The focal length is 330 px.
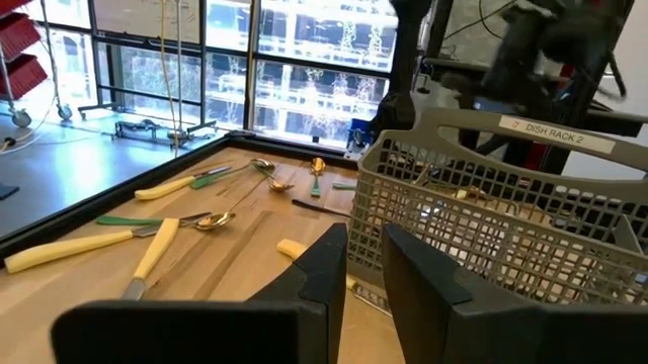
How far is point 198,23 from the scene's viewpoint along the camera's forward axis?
3.193 metres

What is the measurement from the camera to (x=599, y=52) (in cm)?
44.0

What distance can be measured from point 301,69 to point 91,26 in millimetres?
2240

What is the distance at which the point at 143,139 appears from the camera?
10.640 ft

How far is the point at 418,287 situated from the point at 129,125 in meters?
3.883

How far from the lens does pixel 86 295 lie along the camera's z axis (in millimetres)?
315

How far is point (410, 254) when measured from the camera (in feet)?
0.262

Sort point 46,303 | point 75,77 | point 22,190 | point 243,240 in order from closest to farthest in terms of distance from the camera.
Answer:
point 46,303 < point 243,240 < point 22,190 < point 75,77

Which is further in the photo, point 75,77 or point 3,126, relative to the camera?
point 75,77

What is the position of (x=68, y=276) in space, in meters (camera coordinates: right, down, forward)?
(-0.266, 0.094, 0.333)

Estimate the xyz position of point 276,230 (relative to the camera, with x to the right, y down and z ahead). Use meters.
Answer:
(-0.072, 0.065, 0.472)

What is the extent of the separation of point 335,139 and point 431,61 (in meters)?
2.494

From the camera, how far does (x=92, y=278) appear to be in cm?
33.9

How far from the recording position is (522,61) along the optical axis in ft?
1.610

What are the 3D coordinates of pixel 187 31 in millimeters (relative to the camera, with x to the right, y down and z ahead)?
(-1378, -1523, 3221)

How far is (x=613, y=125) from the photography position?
40.32 inches

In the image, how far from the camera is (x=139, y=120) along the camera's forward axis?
3.442 m

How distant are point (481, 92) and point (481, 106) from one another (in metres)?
0.024

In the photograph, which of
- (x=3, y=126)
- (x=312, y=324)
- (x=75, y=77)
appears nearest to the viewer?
(x=312, y=324)

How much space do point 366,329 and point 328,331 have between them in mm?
298

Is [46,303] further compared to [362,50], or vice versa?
[362,50]

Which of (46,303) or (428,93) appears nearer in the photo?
(46,303)

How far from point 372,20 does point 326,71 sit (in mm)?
636
